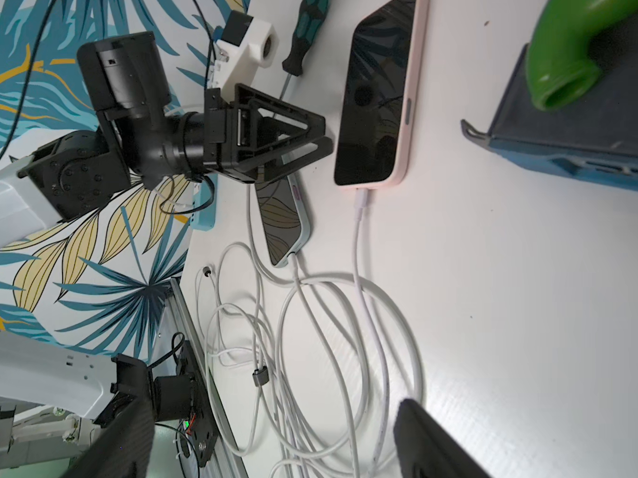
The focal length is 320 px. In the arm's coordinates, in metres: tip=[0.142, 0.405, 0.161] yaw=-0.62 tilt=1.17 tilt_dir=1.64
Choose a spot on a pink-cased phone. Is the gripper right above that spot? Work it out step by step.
Pink-cased phone: pixel (419, 23)
Going straight down, the gripper lands at: (505, 388)
Offset right in the image ≈ -0.005 m
Offset up in the image ≈ 0.242 m
Image right, in the arm's axes = (cos(yaw), sin(yaw)) = (cos(-0.62), sin(-0.62)) = (0.814, -0.581)
Image up, in the arm's axes = (-sin(yaw), cos(yaw)) = (0.581, 0.814)
Move = offset right · image right + offset up · image up = -0.005 · (0.814, -0.581) + 0.242 · (0.581, 0.814) = (0.137, 0.200) m
New position = tip + move = (0.142, 0.405) + (0.137, 0.200) = (0.279, 0.605) m
Distance to move = √(0.137² + 0.200²) = 0.242 m
Lined up (within 0.02 m)? 0.242 ≥ 0.02, so no
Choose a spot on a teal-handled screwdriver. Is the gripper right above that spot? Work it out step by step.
Teal-handled screwdriver: pixel (315, 4)
Going straight down, the gripper lands at: (505, 388)
Offset right in the image ≈ -0.102 m
Offset up in the image ≈ 0.355 m
Image right, in the arm's axes = (cos(yaw), sin(yaw)) = (cos(-0.62), sin(-0.62)) = (0.814, -0.581)
Image up, in the arm's axes = (-sin(yaw), cos(yaw)) = (0.581, 0.814)
Move = offset right · image right + offset up · image up = -0.102 · (0.814, -0.581) + 0.355 · (0.581, 0.814) = (0.123, 0.348) m
New position = tip + move = (0.142, 0.405) + (0.123, 0.348) = (0.265, 0.753) m
Distance to move = √(0.123² + 0.348²) = 0.369 m
Lined up (within 0.02 m)? 0.369 ≥ 0.02, so no
